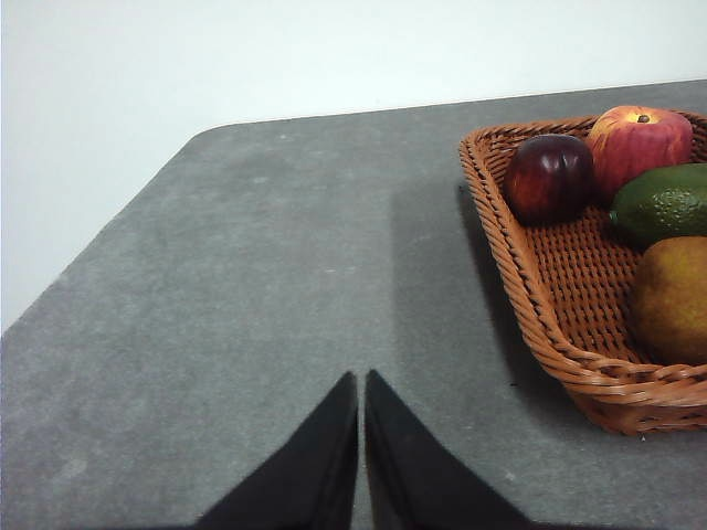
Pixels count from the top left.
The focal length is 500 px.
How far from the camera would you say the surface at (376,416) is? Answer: The surface at (376,416) sits about 0.098 m away.
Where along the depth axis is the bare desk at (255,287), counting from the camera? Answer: Its depth is about 0.364 m.
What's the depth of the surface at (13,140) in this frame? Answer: The surface at (13,140) sits about 0.734 m away.
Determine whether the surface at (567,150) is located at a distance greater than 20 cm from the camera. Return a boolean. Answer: True
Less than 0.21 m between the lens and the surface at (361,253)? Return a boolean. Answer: False
